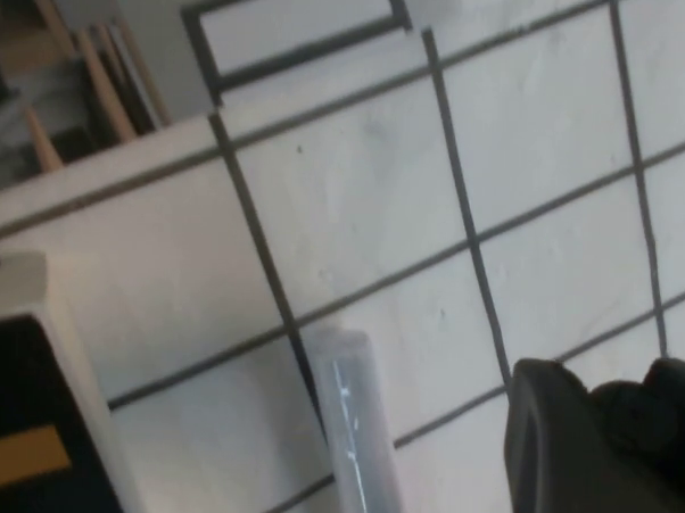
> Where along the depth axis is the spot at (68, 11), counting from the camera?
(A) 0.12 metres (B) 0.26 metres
(A) 0.12 metres
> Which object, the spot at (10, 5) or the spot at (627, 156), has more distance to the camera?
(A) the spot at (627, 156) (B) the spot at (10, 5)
(A) the spot at (627, 156)
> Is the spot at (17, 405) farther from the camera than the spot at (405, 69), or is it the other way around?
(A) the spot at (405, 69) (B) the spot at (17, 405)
(A) the spot at (405, 69)
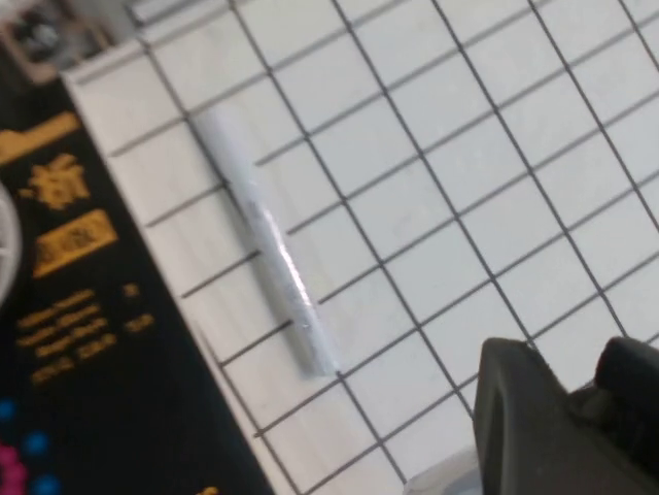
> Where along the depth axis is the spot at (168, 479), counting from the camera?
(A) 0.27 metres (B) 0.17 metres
(A) 0.27 metres
